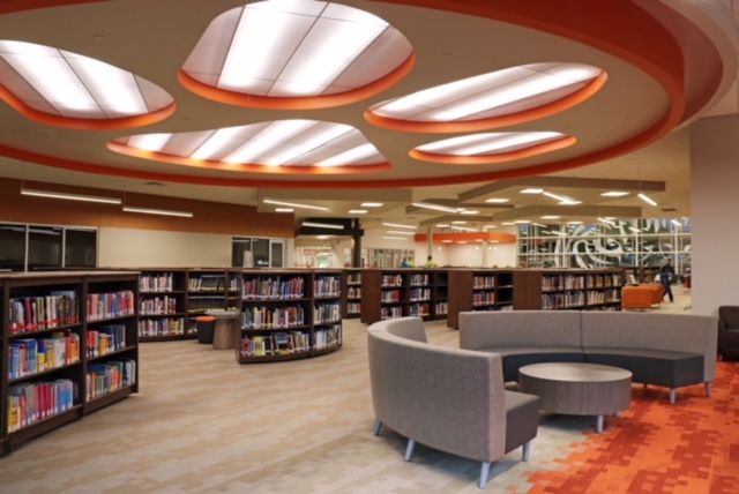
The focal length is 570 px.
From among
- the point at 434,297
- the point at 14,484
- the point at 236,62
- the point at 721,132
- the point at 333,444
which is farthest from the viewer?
the point at 434,297

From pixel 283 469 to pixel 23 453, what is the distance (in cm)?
223

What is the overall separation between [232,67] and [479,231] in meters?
25.8

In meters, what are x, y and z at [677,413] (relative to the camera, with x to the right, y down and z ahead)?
(3.23, 1.75, 5.94)

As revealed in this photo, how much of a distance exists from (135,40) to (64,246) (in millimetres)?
11056

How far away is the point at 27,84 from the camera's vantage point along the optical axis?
22.1 ft

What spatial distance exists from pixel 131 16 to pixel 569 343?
619 centimetres

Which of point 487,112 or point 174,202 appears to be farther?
point 174,202

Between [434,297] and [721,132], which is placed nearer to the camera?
[721,132]

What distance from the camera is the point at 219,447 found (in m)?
4.89

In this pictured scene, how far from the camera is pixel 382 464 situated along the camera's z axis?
14.6 ft

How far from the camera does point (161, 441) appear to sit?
16.6 ft

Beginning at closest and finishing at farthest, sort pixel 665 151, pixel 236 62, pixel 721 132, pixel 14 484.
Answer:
pixel 14 484, pixel 236 62, pixel 721 132, pixel 665 151

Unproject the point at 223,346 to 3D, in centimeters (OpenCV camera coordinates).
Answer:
(-267, 182, 1032)

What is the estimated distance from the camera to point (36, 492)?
3902mm

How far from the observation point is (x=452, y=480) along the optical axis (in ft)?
13.5

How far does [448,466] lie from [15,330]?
3.82m

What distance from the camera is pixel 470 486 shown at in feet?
13.2

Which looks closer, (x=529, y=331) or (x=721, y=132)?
(x=529, y=331)

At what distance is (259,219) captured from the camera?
725 inches

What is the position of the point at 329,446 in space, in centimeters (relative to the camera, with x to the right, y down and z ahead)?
(-35, 173, 490)

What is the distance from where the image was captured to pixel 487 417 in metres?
3.98

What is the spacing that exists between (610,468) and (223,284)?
933 cm
